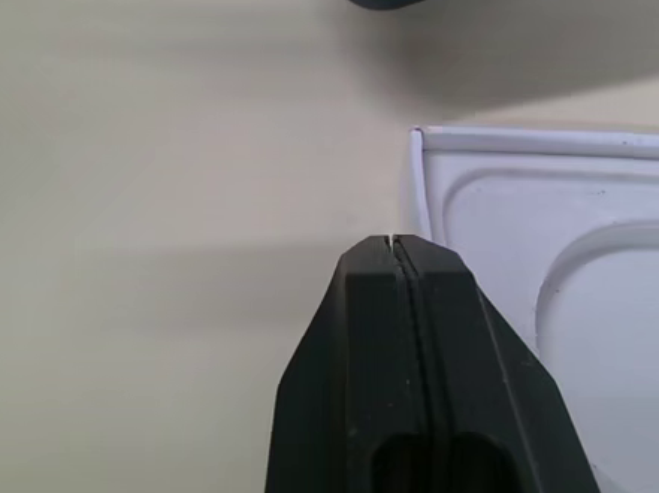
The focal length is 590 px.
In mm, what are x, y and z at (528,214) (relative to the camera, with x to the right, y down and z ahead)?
(40, -6, 117)

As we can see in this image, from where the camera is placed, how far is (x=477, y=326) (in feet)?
0.224

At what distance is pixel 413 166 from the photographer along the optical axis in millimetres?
116

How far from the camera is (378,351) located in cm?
6.5

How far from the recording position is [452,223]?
113 millimetres

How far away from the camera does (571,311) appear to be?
11.2 centimetres

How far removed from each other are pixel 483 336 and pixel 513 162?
0.065 metres

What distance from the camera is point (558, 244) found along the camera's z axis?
115mm

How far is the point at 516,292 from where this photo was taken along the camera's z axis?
109mm

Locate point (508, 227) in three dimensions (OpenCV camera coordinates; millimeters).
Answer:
(35, -4, 115)

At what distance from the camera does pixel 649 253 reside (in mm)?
119

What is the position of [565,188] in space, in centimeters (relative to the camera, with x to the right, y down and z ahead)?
(4.9, -1.2, 12.0)

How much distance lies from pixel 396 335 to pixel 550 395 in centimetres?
1.8

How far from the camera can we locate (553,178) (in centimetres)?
12.1
